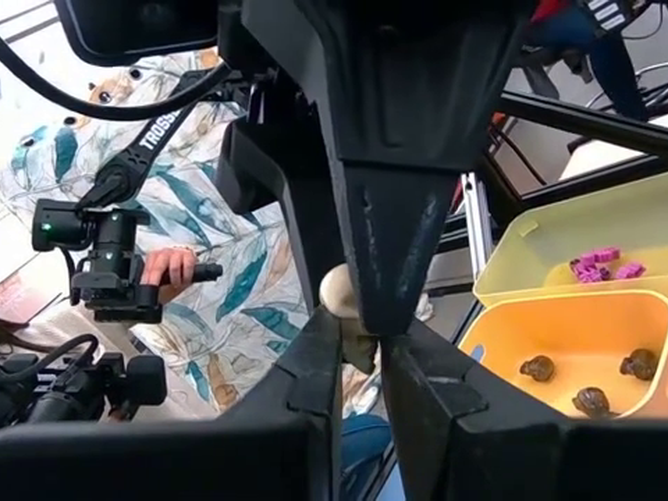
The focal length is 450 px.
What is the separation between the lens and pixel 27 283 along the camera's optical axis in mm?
1827

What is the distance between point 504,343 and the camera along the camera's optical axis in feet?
1.32

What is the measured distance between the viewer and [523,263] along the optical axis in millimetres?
472

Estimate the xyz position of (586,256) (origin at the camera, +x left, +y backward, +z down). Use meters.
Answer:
(-0.237, -0.431, 0.006)

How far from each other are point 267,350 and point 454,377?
6.935 ft

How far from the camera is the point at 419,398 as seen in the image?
0.08 m

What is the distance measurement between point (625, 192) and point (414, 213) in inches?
15.51

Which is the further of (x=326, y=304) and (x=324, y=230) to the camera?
(x=324, y=230)

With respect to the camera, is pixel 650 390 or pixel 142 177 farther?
pixel 142 177

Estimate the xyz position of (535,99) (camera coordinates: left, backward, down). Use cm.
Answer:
(-20.9, -47.7, -15.7)

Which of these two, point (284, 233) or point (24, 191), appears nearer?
point (24, 191)

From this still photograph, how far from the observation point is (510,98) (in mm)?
485

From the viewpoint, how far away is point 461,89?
0.324ft

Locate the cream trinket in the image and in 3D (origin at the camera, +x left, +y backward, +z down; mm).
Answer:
[341,290], at (-2, -105, 9)

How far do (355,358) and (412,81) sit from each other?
62 millimetres

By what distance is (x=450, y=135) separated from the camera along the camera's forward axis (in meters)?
0.10

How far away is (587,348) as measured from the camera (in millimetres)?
362
